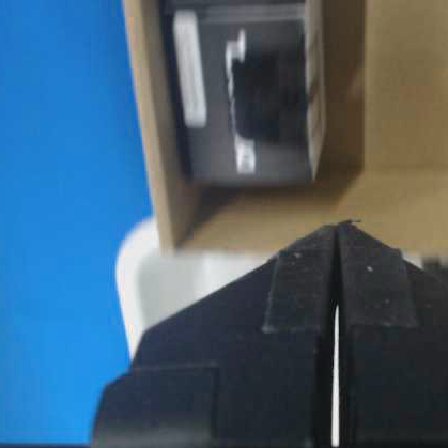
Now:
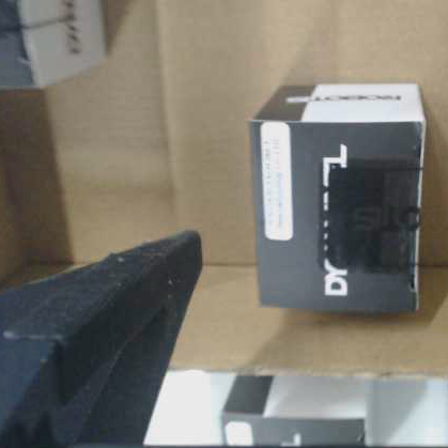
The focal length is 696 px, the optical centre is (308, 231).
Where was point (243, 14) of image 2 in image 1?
out of view
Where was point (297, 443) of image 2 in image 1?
out of view
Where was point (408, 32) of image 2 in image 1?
out of view
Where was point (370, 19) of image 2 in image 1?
out of view
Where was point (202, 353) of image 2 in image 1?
[423, 241]
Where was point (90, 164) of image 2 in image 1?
hidden
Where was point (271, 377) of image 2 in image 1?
out of view
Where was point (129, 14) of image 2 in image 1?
out of view
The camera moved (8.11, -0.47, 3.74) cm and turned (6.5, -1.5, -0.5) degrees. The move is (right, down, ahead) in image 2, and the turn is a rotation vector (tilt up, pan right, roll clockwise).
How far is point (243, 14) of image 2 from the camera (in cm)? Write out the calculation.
Same point in image 1: out of view, so can't triangulate
Depth ≈ 23.2 cm
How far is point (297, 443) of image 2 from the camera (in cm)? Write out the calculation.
Same point in image 1: out of view, so can't triangulate
Depth ≈ 22.6 cm
